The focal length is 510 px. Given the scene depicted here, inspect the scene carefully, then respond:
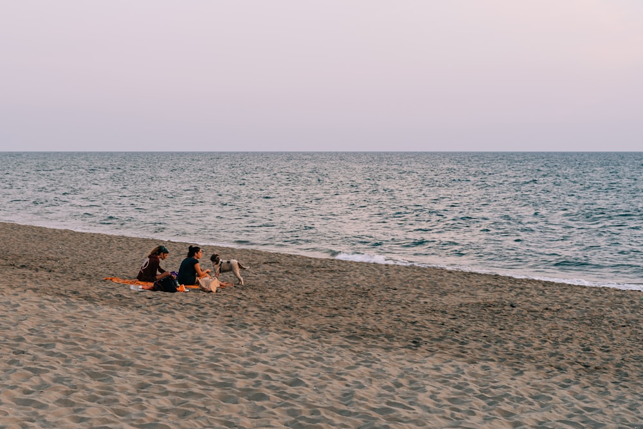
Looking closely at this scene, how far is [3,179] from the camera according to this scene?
235ft

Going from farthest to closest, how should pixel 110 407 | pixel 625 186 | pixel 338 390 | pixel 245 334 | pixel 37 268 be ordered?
pixel 625 186
pixel 37 268
pixel 245 334
pixel 338 390
pixel 110 407

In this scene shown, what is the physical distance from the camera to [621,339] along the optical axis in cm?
1077

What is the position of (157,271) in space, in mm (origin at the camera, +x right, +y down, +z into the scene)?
(-4369, 1505, 13531)

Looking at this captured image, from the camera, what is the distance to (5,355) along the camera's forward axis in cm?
745

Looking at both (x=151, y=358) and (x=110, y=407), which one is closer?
(x=110, y=407)

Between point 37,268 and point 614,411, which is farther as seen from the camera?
point 37,268

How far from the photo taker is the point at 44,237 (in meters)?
22.7

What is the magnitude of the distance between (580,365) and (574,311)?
4323 mm

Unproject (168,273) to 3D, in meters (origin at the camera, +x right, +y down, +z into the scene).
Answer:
(-3.93, 1.50, 13.09)

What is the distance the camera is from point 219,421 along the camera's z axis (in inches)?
239

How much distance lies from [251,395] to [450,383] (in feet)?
10.2

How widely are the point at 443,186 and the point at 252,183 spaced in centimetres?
2636

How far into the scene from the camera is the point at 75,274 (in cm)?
1450

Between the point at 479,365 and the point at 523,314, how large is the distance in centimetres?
435

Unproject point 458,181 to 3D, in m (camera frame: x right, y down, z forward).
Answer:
(20.86, -4.98, 77.31)

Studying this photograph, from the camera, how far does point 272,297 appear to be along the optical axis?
43.5ft

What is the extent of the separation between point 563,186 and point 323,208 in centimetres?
3775

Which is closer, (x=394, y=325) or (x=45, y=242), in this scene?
(x=394, y=325)

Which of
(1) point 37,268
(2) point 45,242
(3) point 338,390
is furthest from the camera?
(2) point 45,242

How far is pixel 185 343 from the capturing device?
349 inches

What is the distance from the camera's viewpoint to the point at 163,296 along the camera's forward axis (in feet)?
40.2

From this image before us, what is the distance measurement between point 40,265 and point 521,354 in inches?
550
